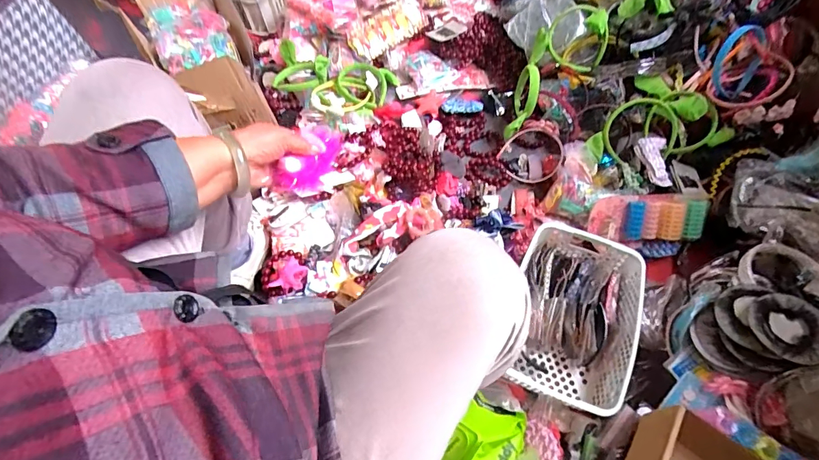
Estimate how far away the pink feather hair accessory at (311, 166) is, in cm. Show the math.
Edge pixels: (325, 125), (288, 191)
True size ≈ 9.8 cm
Size in pixels = √((325 − 288)² + (191 − 125)²) = 76 px
Focal length ≈ 420 px
Distance from the camera = focal length × true size / size in pixels = 420 × 9.8 / 76 = 54.2 cm
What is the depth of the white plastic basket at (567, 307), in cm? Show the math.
Edge pixels: (591, 233), (567, 406)
True size ≈ 30.5 cm
Size in pixels = √((591 − 567)² + (406 − 233)²) = 175 px
Distance from the camera = focal length × true size / size in pixels = 420 × 30.5 / 175 = 73.2 cm
